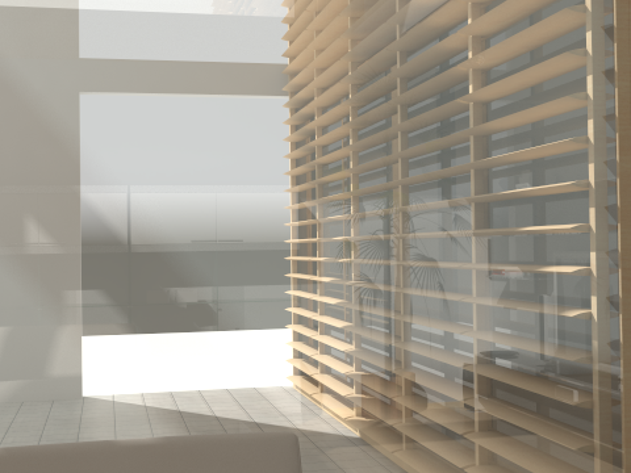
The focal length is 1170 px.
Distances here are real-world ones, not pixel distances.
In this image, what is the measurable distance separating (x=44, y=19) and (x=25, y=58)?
0.13 meters

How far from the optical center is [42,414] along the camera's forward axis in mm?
3577

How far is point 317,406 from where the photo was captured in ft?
12.2

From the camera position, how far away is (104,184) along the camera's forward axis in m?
3.62

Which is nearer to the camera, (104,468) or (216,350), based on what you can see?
(104,468)

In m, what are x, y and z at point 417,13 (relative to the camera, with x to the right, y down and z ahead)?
(0.33, -0.73, 3.79)

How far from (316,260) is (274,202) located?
0.23 metres

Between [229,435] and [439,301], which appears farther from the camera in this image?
[439,301]

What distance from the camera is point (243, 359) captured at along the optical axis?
3.68m

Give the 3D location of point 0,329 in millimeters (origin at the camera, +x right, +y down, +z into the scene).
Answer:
(-916, 271, 3562)

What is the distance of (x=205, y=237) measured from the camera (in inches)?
144

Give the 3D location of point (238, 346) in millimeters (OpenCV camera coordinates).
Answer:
(-235, 340, 3678)

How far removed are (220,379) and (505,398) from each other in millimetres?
936

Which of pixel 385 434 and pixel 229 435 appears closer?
pixel 229 435

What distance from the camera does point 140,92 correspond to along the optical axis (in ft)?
11.9

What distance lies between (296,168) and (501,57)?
0.79 metres

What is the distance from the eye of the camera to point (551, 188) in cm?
386

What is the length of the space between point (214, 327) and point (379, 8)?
115 centimetres

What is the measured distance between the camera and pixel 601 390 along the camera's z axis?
3886mm

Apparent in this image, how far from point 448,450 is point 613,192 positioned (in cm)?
103

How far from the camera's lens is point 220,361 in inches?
144
